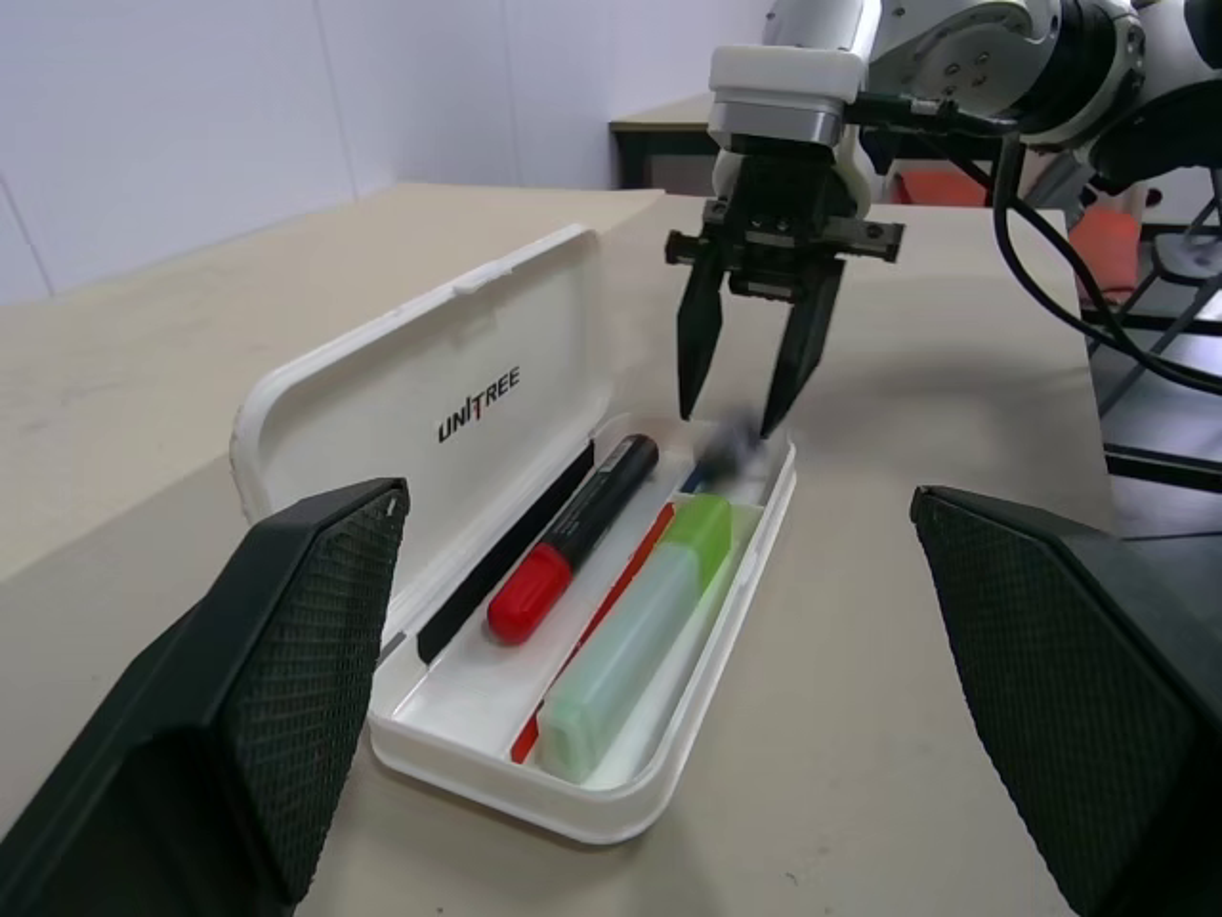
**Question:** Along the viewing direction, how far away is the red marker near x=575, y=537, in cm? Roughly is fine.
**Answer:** 27 cm.

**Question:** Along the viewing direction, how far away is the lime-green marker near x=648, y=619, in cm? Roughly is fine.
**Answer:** 22 cm.

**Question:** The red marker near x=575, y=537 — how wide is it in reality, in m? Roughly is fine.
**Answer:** 0.02 m.

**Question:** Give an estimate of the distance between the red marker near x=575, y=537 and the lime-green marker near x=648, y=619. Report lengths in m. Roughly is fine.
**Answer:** 0.05 m.

